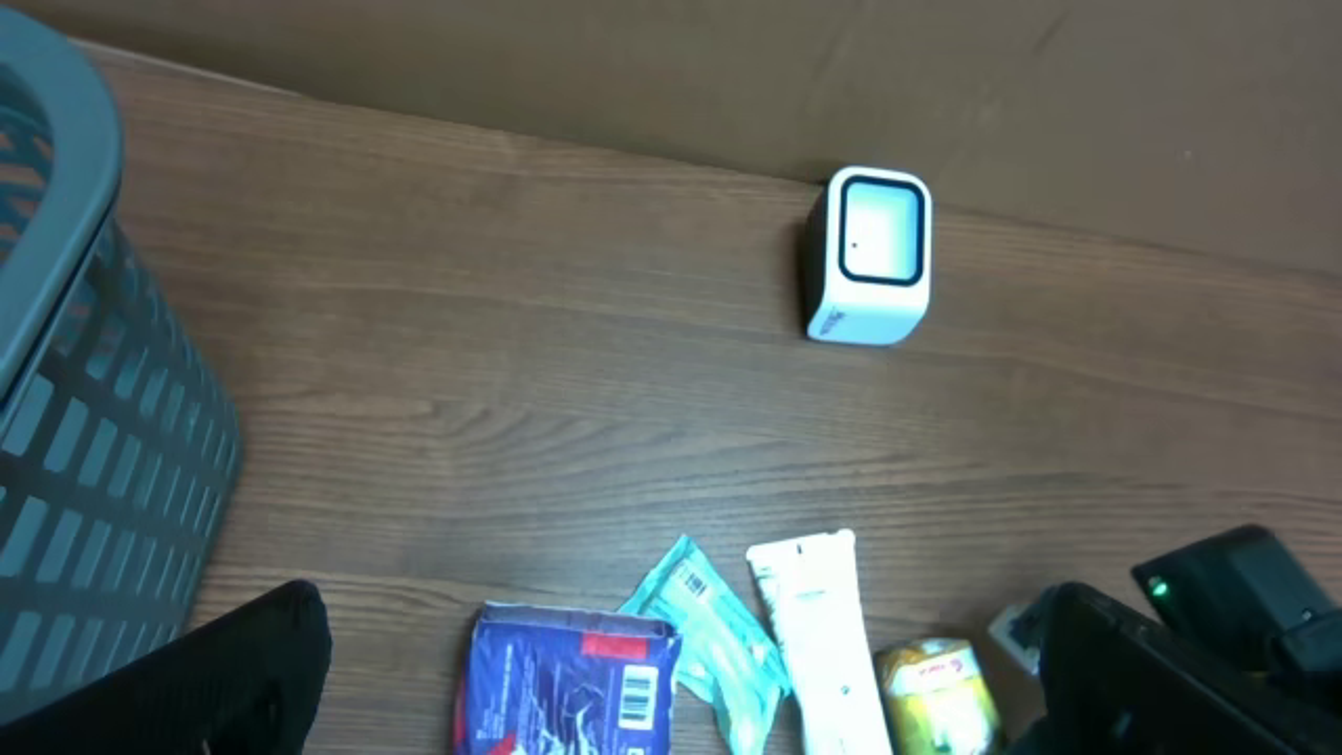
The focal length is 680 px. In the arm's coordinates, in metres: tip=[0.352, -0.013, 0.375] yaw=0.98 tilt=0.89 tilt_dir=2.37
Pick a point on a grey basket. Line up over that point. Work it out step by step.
Grey basket: at (118, 416)
Going straight down, the gripper lands at: (544, 660)
Error right in the image ≈ -0.187 m
Error up in the image ≈ 0.087 m
Image right, in the arm's axes = (cos(yaw), sin(yaw)) = (cos(0.98), sin(0.98)) = (0.557, 0.830)
Image up, in the arm's axes = (-sin(yaw), cos(yaw)) = (-0.830, 0.557)
Move = error right * image right + error up * image up = -0.187 * (0.557, 0.830) + 0.087 * (-0.830, 0.557) = (-0.176, -0.107) m
Target = tip + move = (0.352, -0.013) + (-0.176, -0.107) = (0.176, -0.120) m
Distance to move = sqrt((-0.176)^2 + (-0.107)^2) = 0.206 m
Lined up before moving (within 0.02 m)? 0.206 >= 0.02, so no
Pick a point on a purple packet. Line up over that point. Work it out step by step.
Purple packet: at (567, 691)
Going straight down, the gripper lands at: (544, 660)
Error right in the image ≈ 0.014 m
Error up in the image ≈ -0.016 m
Image right, in the arm's axes = (cos(yaw), sin(yaw)) = (cos(0.98), sin(0.98)) = (0.557, 0.830)
Image up, in the arm's axes = (-sin(yaw), cos(yaw)) = (-0.830, 0.557)
Move = error right * image right + error up * image up = 0.014 * (0.557, 0.830) + (-0.016) * (-0.830, 0.557) = (0.021, 0.003) m
Target = tip + move = (0.352, -0.013) + (0.021, 0.003) = (0.373, -0.010) m
Distance to move = sqrt(0.021^2 + 0.003^2) = 0.021 m
Lined up before moving (within 0.02 m)? 0.021 >= 0.02, so no
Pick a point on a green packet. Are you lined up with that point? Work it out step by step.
Green packet: at (734, 672)
Going straight down, the gripper lands at: (544, 660)
Error right in the image ≈ 0.122 m
Error up in the image ≈ -0.005 m
Image right, in the arm's axes = (cos(yaw), sin(yaw)) = (cos(0.98), sin(0.98)) = (0.557, 0.830)
Image up, in the arm's axes = (-sin(yaw), cos(yaw)) = (-0.830, 0.557)
Move = error right * image right + error up * image up = 0.122 * (0.557, 0.830) + (-0.005) * (-0.830, 0.557) = (0.072, 0.098) m
Target = tip + move = (0.352, -0.013) + (0.072, 0.098) = (0.424, 0.085) m
Distance to move = sqrt(0.072^2 + 0.098^2) = 0.122 m
Lined up (within 0.02 m)? 0.122 >= 0.02, so no
